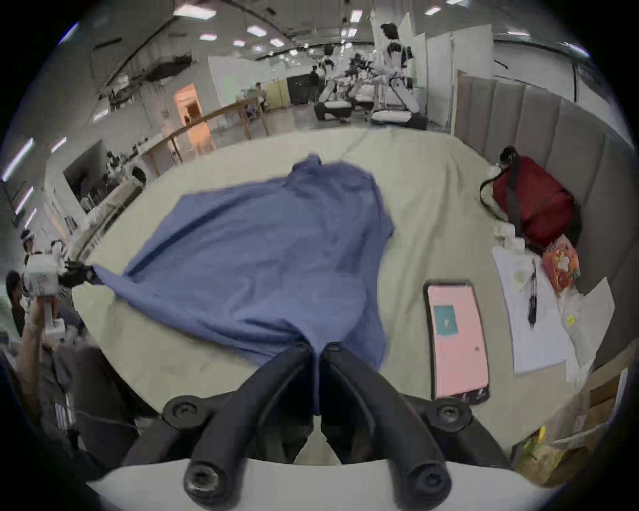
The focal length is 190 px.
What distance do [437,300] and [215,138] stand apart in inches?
276.70

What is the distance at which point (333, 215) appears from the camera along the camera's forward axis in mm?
346

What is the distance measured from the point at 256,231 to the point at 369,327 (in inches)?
10.46

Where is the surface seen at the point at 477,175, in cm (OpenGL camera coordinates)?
(47.1, 24.0, -40.1)

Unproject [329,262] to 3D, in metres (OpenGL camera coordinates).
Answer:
(0.015, -0.010, -0.275)

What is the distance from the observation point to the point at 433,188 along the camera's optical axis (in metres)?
0.37

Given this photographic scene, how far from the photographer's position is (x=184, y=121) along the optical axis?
495.5 cm

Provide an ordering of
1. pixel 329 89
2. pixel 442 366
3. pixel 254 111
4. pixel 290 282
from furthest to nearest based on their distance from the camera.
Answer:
pixel 254 111 > pixel 329 89 > pixel 290 282 > pixel 442 366

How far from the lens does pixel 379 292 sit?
23.6 centimetres

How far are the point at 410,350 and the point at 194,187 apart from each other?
831mm

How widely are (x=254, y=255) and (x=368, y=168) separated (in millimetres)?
373

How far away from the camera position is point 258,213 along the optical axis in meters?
0.39

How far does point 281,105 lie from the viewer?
5.76m

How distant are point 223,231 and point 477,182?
0.66 m

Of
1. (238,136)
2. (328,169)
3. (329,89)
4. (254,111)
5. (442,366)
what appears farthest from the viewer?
(254,111)

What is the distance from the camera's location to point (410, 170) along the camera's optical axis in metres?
0.44

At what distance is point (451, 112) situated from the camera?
73.79 inches

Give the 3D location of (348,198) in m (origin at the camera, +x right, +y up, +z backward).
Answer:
(0.059, 0.119, -0.375)

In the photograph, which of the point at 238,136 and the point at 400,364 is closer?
the point at 400,364

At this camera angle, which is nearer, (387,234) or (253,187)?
(387,234)

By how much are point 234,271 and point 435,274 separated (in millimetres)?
311

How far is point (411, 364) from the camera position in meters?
0.17

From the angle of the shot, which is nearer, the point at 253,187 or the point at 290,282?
the point at 290,282
